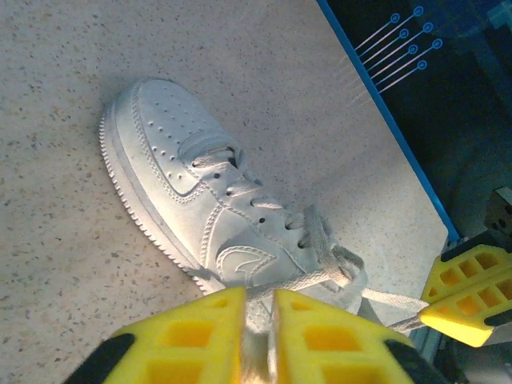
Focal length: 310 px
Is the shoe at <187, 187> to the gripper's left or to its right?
left
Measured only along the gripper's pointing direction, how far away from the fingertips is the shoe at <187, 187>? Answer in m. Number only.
0.101
